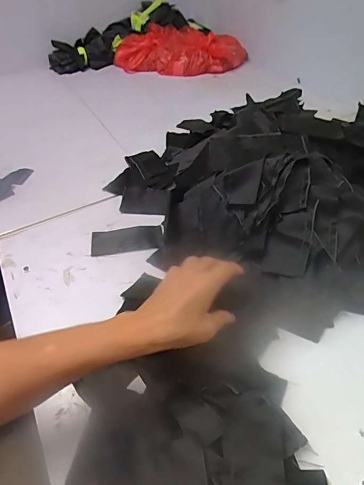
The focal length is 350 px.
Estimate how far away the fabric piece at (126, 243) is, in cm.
57.6
